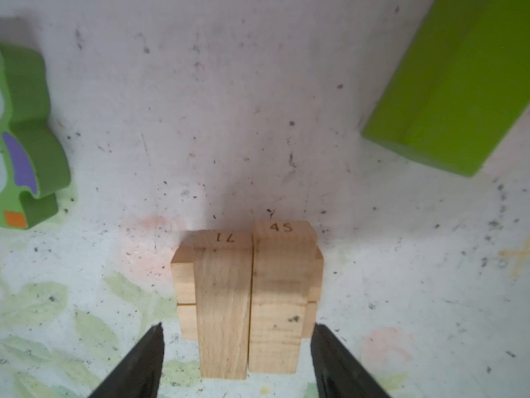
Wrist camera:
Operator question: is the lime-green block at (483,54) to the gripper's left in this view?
no
